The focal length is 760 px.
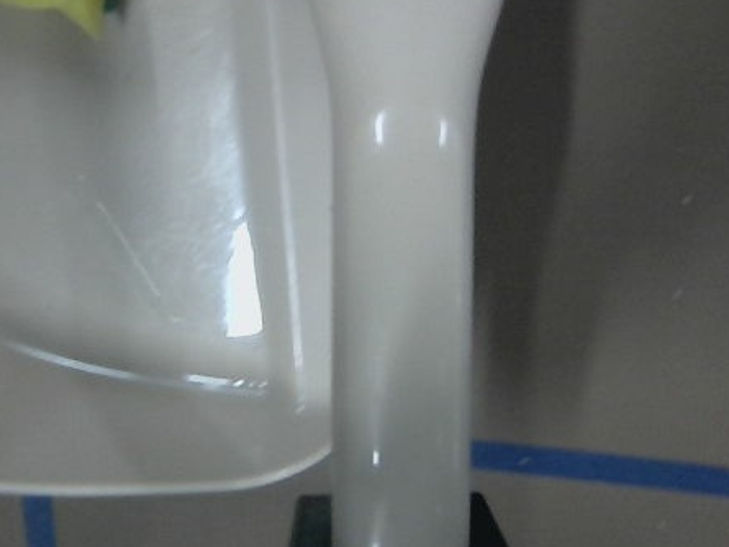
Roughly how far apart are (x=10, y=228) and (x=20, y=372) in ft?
0.14

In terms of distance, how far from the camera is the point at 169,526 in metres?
0.23

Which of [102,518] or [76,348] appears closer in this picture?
[76,348]

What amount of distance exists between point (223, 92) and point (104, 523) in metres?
0.14

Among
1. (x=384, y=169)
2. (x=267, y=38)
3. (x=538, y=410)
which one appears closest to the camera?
(x=384, y=169)

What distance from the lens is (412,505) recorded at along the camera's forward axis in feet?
0.40

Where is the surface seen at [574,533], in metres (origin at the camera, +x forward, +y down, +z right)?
(0.224, 0.076, 0.061)

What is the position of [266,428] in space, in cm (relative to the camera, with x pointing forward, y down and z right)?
(21.1, 4.3, -2.7)

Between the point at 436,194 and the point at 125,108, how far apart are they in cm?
10.4

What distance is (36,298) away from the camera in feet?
0.68

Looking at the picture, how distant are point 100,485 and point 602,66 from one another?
0.530 ft

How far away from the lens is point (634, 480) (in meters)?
0.22

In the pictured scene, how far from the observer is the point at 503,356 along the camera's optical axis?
8.11 inches

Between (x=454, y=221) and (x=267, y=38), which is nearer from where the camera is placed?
(x=454, y=221)

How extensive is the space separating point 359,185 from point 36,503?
17.7 centimetres

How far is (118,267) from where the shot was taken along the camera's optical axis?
20.3cm

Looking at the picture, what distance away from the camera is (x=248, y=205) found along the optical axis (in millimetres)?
194

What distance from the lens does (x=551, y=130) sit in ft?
0.60

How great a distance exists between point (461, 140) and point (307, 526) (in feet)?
0.25

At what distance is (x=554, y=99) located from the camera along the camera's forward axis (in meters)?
0.18

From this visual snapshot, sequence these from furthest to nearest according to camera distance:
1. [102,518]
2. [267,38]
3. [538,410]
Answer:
1. [102,518]
2. [538,410]
3. [267,38]

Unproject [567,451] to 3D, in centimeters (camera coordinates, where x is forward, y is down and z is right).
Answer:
(21.5, 5.0, 5.7)
